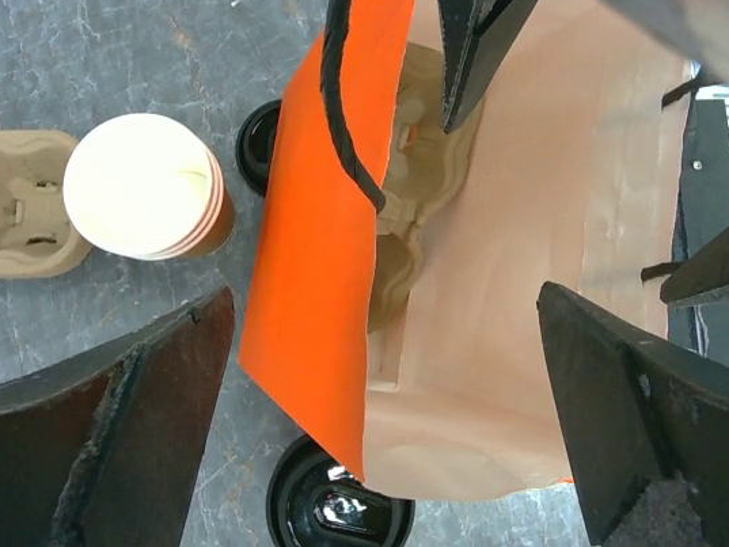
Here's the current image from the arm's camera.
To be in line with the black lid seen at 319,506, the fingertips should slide 4.0 cm to the left.
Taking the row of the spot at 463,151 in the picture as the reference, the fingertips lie below it.
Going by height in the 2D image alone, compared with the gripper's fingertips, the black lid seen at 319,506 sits lower.
